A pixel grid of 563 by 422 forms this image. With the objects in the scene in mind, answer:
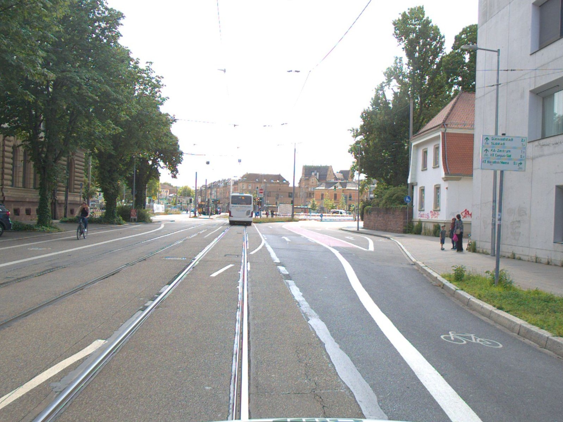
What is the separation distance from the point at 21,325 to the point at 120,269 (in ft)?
22.5

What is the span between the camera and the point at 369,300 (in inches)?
429

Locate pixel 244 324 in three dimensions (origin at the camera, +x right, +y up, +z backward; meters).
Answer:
(-0.53, -1.53, -8.04)

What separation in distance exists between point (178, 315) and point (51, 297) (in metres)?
2.64

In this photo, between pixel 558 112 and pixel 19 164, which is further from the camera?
pixel 19 164

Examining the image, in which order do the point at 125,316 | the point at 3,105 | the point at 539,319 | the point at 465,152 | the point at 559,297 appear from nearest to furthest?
the point at 125,316 < the point at 539,319 < the point at 559,297 < the point at 3,105 < the point at 465,152

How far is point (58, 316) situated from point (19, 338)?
118cm

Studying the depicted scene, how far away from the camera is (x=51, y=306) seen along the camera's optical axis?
8848mm

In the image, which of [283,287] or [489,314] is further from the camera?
[283,287]

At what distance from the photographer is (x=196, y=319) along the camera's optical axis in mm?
8020

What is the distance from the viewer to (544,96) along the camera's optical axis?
72.4 feet

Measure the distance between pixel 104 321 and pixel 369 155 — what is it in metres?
60.0

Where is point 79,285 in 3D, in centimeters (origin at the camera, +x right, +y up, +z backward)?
(-388, -137, -1097)

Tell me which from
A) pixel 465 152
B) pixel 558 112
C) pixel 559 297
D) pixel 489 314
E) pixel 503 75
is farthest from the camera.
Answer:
pixel 465 152

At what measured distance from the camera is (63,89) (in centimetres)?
3120

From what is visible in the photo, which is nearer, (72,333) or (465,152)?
(72,333)

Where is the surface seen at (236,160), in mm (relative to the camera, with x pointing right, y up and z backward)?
(-3981, 4245, -50293)

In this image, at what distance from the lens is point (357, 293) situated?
11821 mm

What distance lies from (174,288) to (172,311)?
109 inches

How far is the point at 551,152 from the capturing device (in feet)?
67.0

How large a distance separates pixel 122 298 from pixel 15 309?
1.84 meters

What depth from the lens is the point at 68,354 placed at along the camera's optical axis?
19.7 ft

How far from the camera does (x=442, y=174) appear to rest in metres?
42.2
